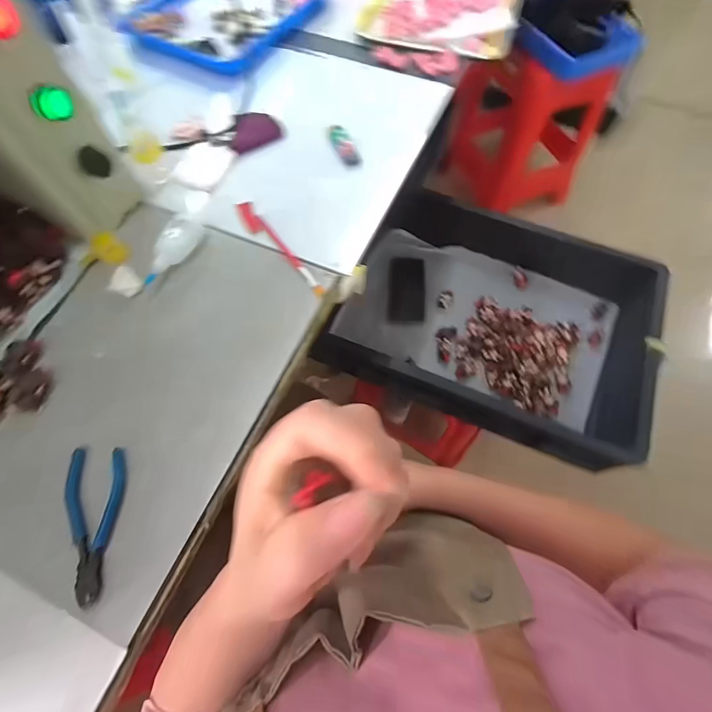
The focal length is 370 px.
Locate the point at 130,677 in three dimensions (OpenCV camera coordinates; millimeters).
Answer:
(-184, 262, 304)

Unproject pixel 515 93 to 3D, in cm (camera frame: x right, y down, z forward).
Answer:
(52.2, -85.8, 122.3)

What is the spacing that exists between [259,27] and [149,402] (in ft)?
2.120

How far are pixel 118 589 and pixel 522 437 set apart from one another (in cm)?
58.6

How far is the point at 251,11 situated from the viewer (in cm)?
64.8

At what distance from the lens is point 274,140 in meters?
0.530

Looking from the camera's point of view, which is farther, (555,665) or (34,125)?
(34,125)

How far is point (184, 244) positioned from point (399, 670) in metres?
0.457

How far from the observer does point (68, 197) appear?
1.343 ft

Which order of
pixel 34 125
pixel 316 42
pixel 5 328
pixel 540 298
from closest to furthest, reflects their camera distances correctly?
1. pixel 34 125
2. pixel 5 328
3. pixel 316 42
4. pixel 540 298

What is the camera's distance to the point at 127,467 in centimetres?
36.1

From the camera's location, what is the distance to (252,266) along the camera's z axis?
1.504 feet

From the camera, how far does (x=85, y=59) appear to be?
1.738ft

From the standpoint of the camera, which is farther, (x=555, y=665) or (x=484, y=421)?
(x=484, y=421)

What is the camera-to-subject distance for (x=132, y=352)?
0.425m

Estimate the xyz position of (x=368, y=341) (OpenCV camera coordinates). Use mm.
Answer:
(26, -29, 767)

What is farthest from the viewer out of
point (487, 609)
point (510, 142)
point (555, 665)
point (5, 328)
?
point (510, 142)

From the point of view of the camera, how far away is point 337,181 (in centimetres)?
55.2

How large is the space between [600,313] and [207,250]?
76.3cm

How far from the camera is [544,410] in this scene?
69.1 cm

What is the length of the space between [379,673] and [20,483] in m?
0.397

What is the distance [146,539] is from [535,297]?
0.784m

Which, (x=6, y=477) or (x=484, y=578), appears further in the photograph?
(x=6, y=477)
